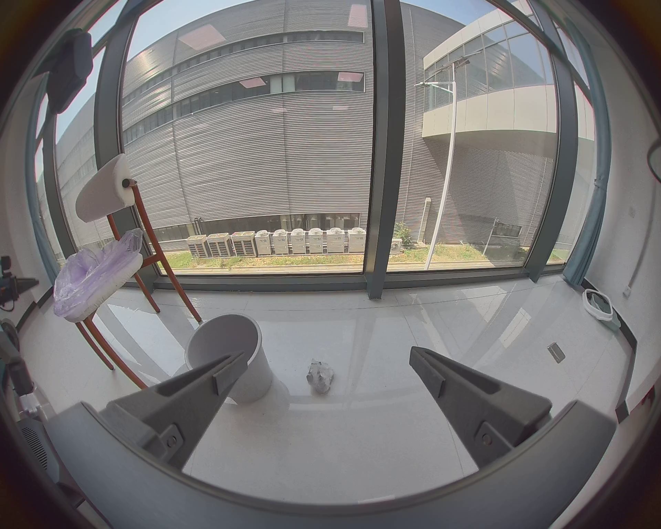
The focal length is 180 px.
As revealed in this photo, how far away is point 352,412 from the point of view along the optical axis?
0.439 metres

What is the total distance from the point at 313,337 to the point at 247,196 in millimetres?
694

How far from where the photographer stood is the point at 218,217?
814 millimetres

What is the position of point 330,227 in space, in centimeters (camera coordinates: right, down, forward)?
(0.2, -18.6, 87.6)

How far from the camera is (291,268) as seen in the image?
987 millimetres

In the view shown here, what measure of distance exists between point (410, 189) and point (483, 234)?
60.4cm

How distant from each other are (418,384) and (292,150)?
1.015 meters

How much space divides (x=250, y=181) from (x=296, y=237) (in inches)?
13.68

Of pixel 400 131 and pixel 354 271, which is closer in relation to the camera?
pixel 400 131

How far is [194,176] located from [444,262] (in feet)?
4.797

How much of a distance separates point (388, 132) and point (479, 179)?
2.065ft

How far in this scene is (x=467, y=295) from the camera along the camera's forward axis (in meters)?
0.868

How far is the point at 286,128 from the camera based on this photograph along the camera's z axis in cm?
62.2

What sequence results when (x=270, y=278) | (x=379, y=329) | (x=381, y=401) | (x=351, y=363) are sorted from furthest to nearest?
(x=270, y=278), (x=379, y=329), (x=351, y=363), (x=381, y=401)

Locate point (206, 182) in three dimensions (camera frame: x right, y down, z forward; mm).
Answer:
(-597, -397, 709)

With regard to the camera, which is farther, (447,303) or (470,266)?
(470,266)

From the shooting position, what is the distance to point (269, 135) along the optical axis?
2.071ft

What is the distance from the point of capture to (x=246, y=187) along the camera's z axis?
29.39 inches

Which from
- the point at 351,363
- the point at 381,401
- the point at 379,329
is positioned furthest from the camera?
the point at 379,329

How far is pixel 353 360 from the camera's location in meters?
0.598

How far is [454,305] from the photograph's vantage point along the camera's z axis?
81.4 centimetres

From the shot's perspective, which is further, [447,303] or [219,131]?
[447,303]

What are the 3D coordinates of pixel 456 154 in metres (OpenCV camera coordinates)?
(0.611, -0.535, 0.665)
